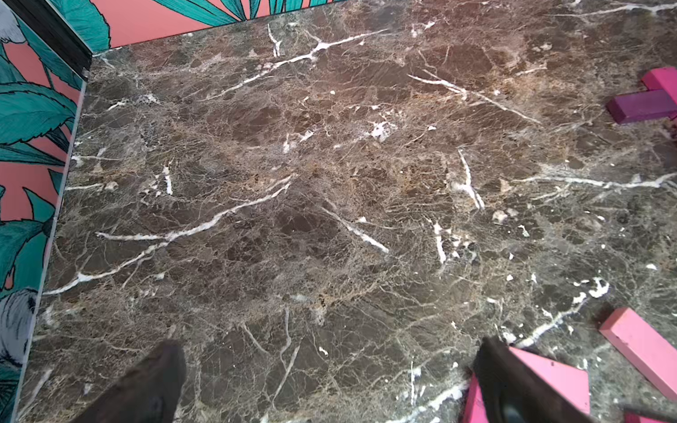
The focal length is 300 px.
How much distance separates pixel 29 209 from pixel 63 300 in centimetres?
14.3

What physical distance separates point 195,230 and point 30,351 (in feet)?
0.600

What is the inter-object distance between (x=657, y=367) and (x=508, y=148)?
0.705ft

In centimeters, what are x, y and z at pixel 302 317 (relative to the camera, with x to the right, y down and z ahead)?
(-3.6, 9.4, 30.0)

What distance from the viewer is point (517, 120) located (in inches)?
14.51

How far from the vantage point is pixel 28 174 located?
0.369m

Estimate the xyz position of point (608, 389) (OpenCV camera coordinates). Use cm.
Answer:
(22.3, 13.7, 27.3)

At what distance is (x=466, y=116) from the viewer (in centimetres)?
37.3

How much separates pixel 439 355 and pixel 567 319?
0.399 ft

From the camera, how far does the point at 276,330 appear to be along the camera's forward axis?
11.69 inches

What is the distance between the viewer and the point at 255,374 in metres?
0.285

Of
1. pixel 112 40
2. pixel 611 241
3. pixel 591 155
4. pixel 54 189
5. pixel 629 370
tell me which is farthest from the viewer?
pixel 112 40

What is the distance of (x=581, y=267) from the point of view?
0.307 metres

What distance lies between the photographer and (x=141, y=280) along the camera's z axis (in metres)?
0.318

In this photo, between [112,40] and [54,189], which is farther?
[112,40]

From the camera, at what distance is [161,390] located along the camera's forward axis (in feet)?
0.284

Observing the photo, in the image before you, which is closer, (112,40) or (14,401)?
(14,401)

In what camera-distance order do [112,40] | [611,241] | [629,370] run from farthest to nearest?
[112,40]
[611,241]
[629,370]

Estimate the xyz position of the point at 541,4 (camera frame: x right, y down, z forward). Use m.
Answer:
(0.302, -0.290, 0.437)

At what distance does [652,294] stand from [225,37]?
1.927ft

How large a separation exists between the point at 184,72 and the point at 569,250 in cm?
52.2

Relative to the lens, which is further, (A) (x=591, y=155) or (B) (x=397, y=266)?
(A) (x=591, y=155)

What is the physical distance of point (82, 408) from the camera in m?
0.280
